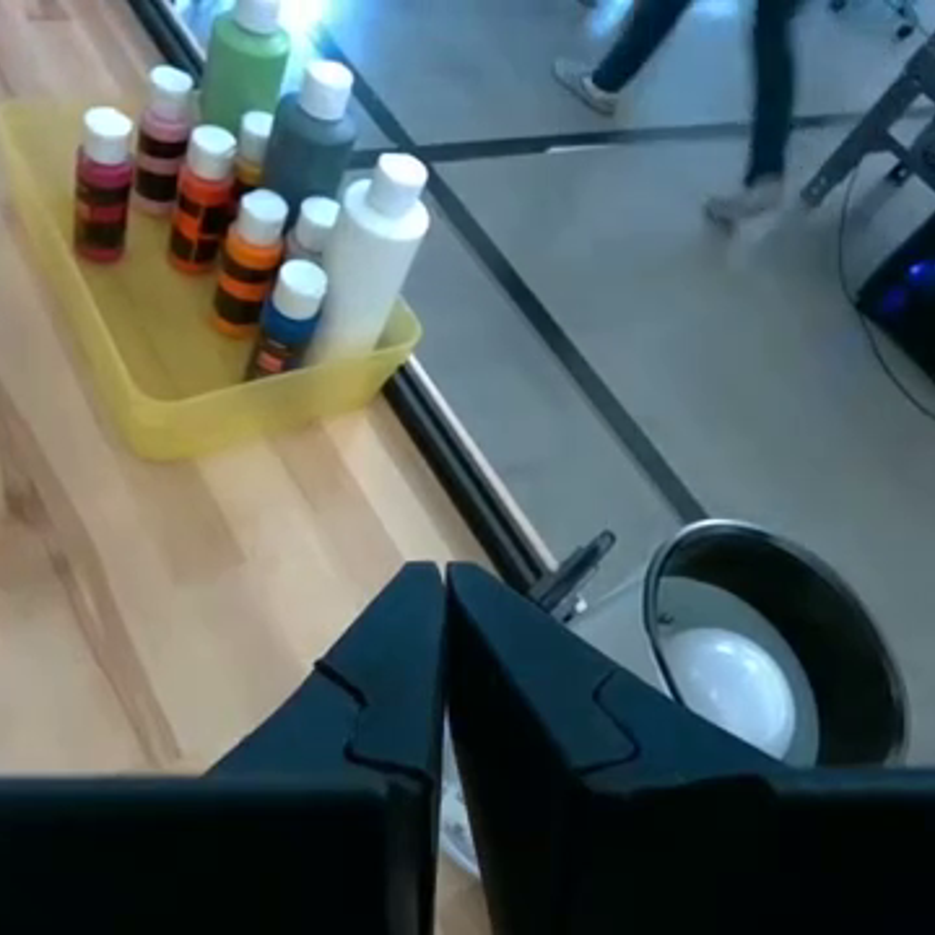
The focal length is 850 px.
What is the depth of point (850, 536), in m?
1.930
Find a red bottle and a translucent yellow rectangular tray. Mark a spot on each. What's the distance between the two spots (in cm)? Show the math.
Red bottle: at (105, 151), depth ≈ 49.2 cm
Translucent yellow rectangular tray: at (167, 364), depth ≈ 53.0 cm
Offset in the image plane ≈ 12.3 cm
Depth offset = 53.0 - 49.2 = 3.8 cm
Total distance = sqrt(offset in the image plane^2 + depth offset^2) = sqrt(12.3^2 + 3.8^2) = 12.9 cm
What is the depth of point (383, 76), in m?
2.431
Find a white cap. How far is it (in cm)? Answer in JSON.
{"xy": [323, 94], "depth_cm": 47.3}
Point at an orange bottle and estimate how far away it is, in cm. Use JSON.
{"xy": [209, 172], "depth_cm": 51.6}
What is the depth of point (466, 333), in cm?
191.9
